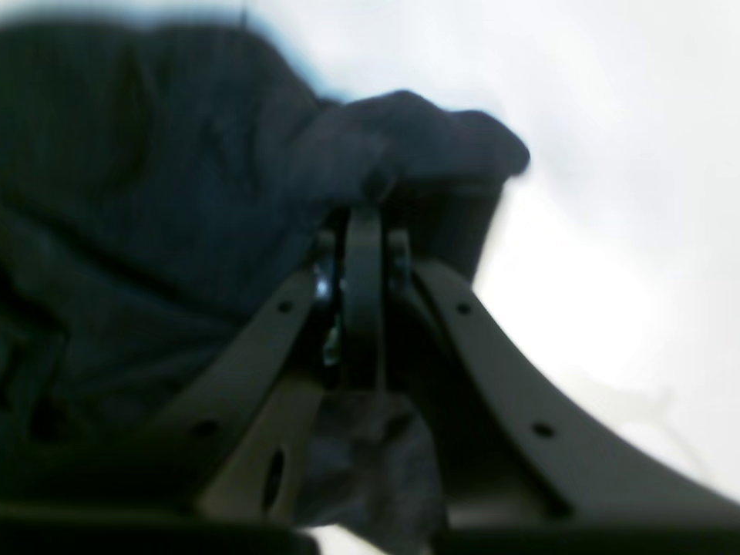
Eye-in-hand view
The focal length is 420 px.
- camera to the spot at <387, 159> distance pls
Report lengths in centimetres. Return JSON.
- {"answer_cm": 12.1}
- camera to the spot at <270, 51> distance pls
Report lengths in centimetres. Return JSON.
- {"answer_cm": 12.5}
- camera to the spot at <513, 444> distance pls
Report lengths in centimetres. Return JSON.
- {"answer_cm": 5.5}
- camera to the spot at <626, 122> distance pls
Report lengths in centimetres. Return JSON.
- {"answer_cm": 12.2}
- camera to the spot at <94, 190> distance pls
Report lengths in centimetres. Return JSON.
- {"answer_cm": 14.9}
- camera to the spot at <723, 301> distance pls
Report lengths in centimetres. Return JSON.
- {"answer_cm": 13.7}
